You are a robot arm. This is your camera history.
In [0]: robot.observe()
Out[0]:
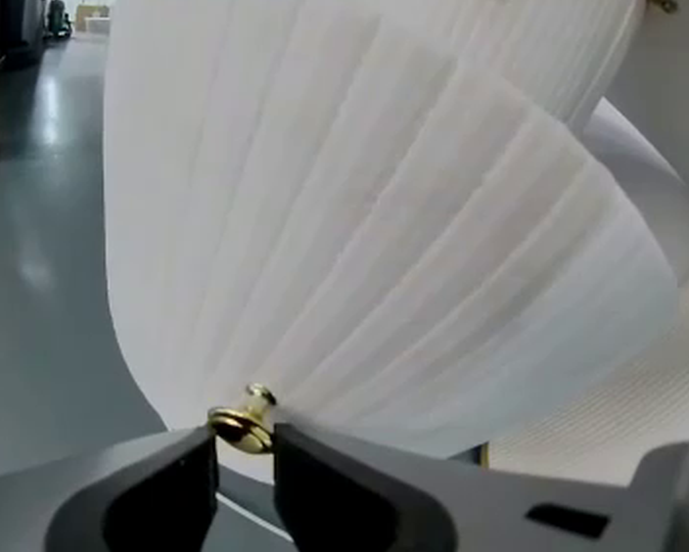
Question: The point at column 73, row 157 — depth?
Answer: about 60.7 centimetres

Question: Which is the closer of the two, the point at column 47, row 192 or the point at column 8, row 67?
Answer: the point at column 47, row 192

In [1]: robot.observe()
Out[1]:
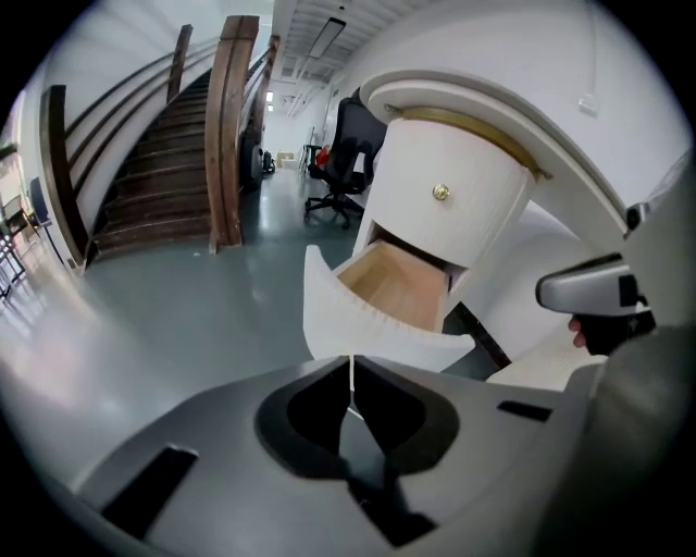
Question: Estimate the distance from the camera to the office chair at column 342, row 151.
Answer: about 107.1 centimetres

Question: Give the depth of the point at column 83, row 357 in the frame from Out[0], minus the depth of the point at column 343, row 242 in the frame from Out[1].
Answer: -93.2 centimetres

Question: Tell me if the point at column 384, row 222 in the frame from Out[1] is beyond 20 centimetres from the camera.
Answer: yes

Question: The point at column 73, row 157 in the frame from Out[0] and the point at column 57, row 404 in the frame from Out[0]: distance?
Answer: about 77.5 centimetres

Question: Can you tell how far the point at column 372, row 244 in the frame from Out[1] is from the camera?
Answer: about 42.3 centimetres

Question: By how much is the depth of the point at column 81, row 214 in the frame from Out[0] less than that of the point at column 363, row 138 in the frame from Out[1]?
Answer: 54.0 centimetres

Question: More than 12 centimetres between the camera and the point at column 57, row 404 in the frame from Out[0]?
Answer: yes

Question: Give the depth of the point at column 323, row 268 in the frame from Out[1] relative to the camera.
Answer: about 19.1 centimetres

